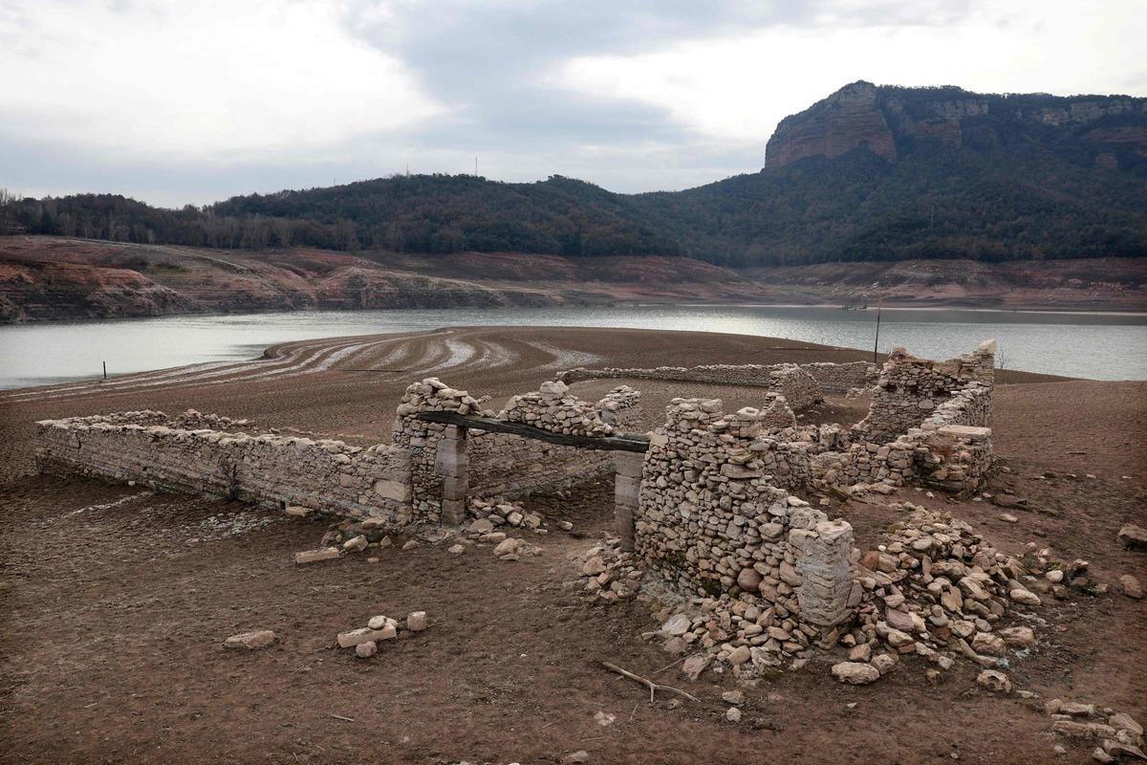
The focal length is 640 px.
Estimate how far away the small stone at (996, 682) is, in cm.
598.8
